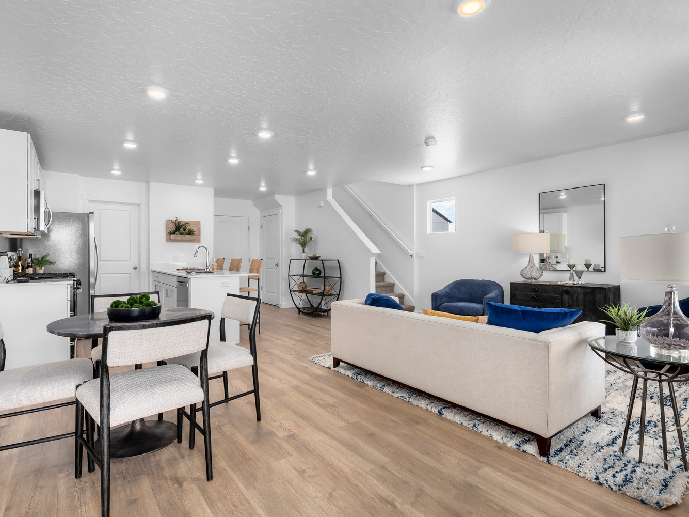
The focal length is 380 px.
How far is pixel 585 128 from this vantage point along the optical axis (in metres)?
3.68

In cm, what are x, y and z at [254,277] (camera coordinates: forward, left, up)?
(527, 128, -27)

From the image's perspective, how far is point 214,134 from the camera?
370cm

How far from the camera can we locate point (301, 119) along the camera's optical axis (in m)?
3.31

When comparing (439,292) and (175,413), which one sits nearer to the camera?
(175,413)

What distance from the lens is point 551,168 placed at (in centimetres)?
482

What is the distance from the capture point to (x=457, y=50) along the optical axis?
87.2 inches

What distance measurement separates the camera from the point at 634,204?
4.19 m

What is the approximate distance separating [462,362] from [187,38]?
2521 mm

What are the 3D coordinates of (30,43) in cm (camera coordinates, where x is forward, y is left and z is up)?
(203, 174, 119)

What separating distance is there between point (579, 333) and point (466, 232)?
3.63m

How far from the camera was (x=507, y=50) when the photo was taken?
2.23 m

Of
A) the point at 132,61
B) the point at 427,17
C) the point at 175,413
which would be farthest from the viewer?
the point at 175,413

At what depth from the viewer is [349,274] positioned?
21.7 feet

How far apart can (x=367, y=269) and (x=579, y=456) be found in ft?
14.0

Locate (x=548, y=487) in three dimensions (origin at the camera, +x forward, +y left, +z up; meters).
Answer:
(1.84, -0.98, -1.10)

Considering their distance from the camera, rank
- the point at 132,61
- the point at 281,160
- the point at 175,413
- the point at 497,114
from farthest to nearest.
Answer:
the point at 281,160, the point at 497,114, the point at 175,413, the point at 132,61

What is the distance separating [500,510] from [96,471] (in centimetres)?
201

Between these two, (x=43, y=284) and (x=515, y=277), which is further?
(x=515, y=277)

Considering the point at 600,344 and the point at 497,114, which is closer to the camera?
the point at 600,344

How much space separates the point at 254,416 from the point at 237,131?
258 cm

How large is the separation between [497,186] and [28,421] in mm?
5597

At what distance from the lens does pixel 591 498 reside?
1.75 m
